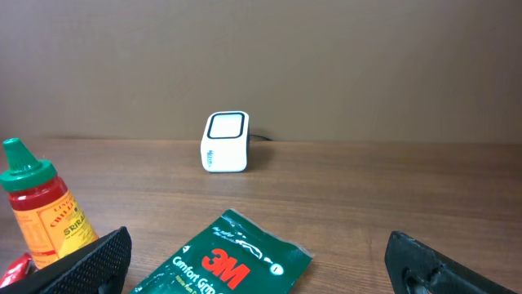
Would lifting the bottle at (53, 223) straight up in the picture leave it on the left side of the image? yes
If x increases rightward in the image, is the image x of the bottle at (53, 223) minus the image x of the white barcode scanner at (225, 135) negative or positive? negative
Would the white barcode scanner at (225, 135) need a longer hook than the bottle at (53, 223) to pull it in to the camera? yes
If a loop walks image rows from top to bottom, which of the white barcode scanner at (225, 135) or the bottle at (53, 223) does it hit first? the white barcode scanner
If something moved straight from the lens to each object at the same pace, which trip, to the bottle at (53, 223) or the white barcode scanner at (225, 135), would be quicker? the bottle
